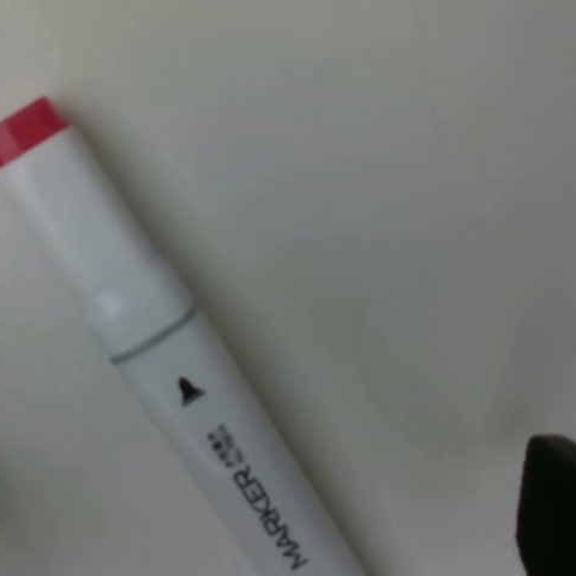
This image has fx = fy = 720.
Query: What distance is the white marker at column 159, row 348 from the robot's fingertips, in centimetres? Just the number.
Result: 3
